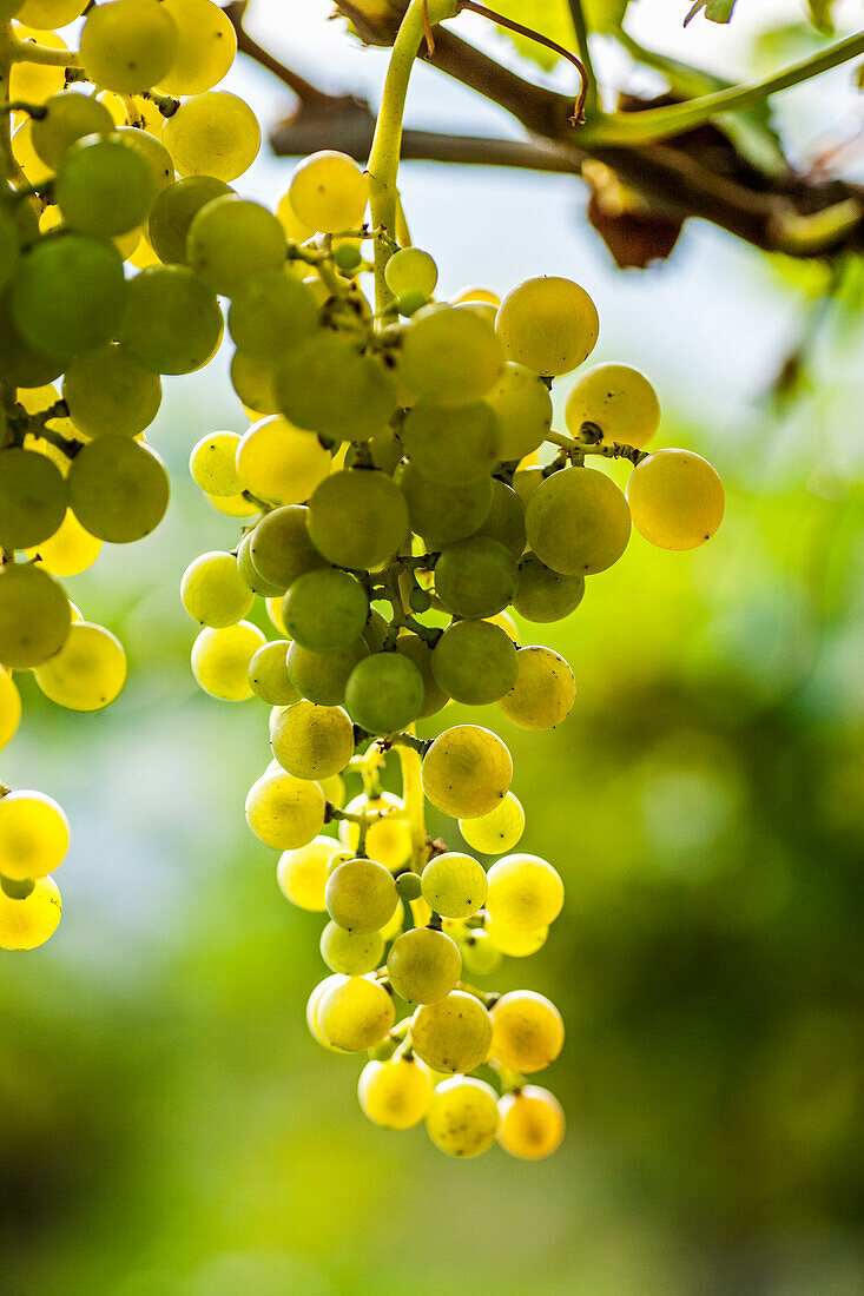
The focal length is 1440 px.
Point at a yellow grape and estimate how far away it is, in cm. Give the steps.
Pixel: (675, 500)
Endpoints: (654, 454), (697, 544)
Span in pixels = √((697 - 654)² + (544 - 454)²) = 100 px
True span ≈ 1.6 cm
Distance from the camera = focal length × true span / span in pixels = 1440 × 1.6 / 100 = 23.0 cm
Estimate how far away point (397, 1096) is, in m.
0.261
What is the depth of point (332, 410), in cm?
18.8
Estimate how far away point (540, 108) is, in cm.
29.5
